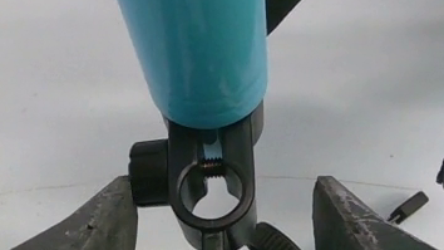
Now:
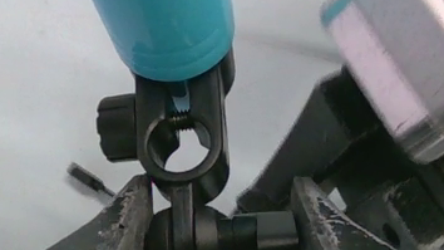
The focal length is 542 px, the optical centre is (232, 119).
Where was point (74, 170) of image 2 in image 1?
out of view
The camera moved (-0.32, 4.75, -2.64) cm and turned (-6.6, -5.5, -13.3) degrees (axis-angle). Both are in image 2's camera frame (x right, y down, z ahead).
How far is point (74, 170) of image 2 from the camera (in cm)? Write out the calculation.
In image 1: out of view, so can't triangulate
Depth ≈ 34.1 cm
